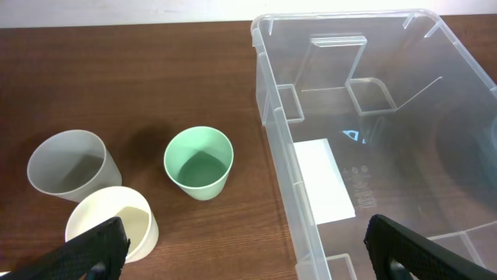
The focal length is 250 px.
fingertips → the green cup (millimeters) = 252
